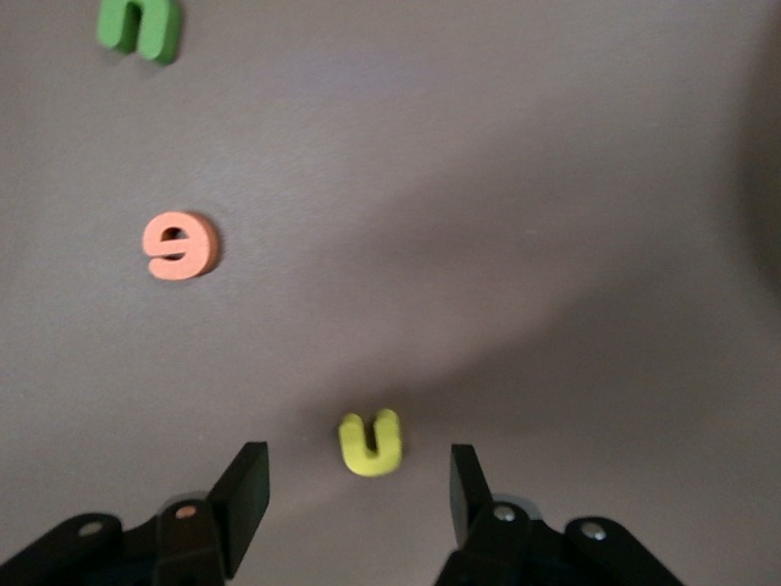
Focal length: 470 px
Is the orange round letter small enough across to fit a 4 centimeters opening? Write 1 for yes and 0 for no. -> 1
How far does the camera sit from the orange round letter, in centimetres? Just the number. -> 17.9
